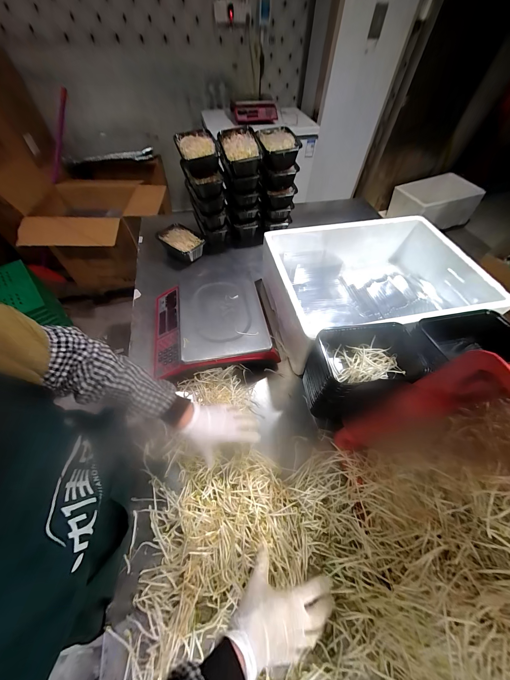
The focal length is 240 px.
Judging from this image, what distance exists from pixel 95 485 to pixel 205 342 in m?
0.345

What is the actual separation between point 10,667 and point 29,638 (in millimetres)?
14

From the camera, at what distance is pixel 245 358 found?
0.591 m

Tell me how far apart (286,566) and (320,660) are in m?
0.124

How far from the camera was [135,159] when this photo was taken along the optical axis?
1863mm

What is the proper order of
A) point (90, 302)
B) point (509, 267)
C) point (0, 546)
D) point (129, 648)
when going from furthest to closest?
point (90, 302)
point (509, 267)
point (129, 648)
point (0, 546)

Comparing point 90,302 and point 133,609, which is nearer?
point 133,609

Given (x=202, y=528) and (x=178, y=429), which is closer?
(x=178, y=429)

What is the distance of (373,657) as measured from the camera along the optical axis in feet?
1.252

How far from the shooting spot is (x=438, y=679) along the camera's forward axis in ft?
1.006

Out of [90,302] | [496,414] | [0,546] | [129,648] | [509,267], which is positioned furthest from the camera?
[90,302]

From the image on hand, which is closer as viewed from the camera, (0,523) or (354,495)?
(0,523)

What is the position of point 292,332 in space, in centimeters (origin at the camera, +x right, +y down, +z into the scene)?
(9.7, -1.9, 60.9)

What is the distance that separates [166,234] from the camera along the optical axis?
90.8cm

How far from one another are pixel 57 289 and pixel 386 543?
228.4cm

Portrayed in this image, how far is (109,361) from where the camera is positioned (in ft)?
1.256

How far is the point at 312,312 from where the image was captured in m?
0.705

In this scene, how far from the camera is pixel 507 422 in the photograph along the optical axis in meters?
0.339

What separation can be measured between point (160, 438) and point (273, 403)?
282 millimetres

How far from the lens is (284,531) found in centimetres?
45.4

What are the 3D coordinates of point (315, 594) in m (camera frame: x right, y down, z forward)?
(0.094, 0.393, 0.364)

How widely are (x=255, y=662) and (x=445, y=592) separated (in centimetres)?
26.7

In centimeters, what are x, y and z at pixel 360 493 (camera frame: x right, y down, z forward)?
(21.4, 31.1, 47.7)
